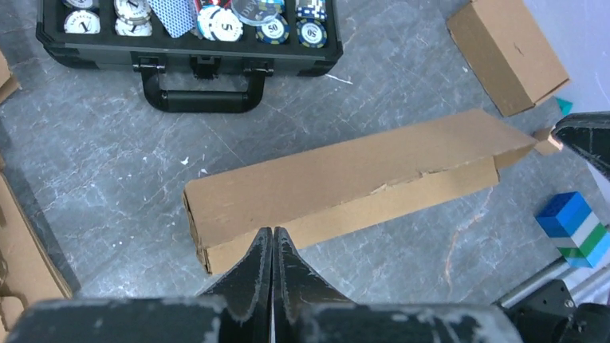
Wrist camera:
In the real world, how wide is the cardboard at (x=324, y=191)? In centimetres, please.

6.5

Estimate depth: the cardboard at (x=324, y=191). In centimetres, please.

22.6

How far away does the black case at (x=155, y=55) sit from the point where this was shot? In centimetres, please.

36.9

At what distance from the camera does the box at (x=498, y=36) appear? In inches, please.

19.5

